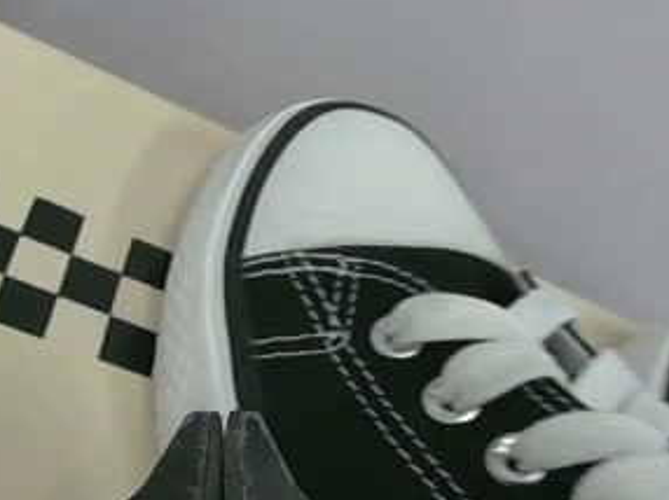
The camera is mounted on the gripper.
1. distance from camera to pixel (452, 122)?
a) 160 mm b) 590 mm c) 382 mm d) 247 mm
c
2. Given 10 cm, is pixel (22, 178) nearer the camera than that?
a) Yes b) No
b
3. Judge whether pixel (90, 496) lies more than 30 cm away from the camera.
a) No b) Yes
a
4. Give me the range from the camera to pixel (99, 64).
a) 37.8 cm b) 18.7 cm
a
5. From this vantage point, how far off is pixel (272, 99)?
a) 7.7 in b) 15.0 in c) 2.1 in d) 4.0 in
b
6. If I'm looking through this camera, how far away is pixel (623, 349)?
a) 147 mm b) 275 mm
b
